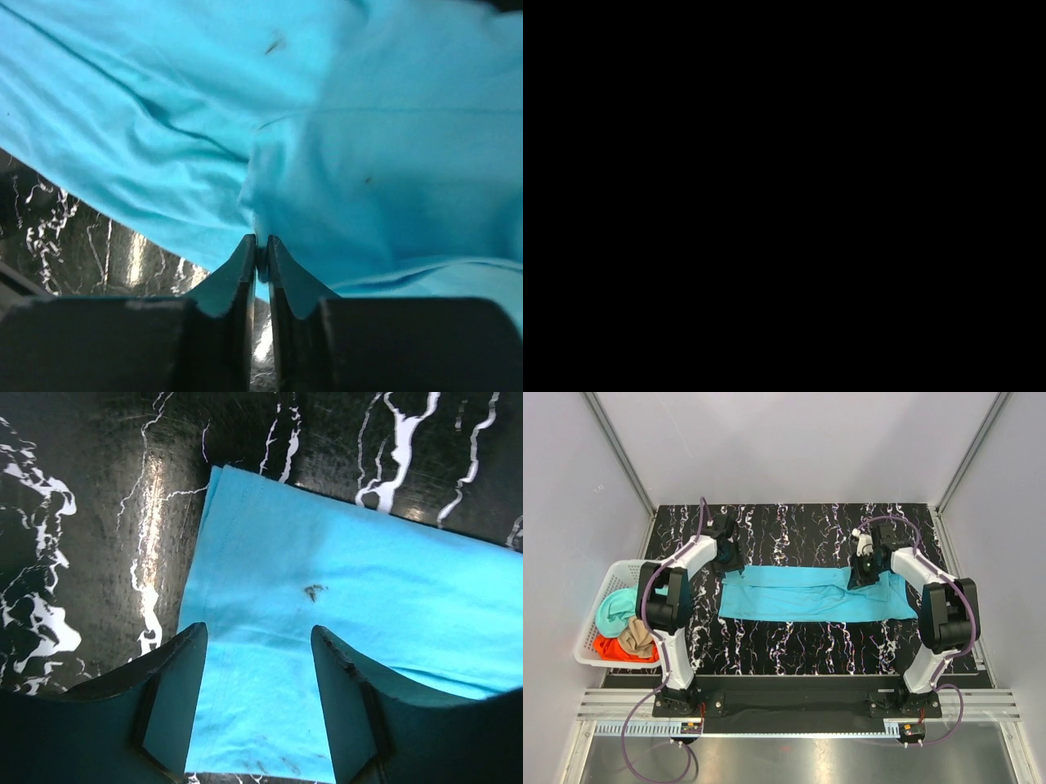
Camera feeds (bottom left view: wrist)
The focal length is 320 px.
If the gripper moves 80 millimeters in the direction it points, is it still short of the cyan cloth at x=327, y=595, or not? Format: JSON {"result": false}
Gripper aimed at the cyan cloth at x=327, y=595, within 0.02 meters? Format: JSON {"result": false}
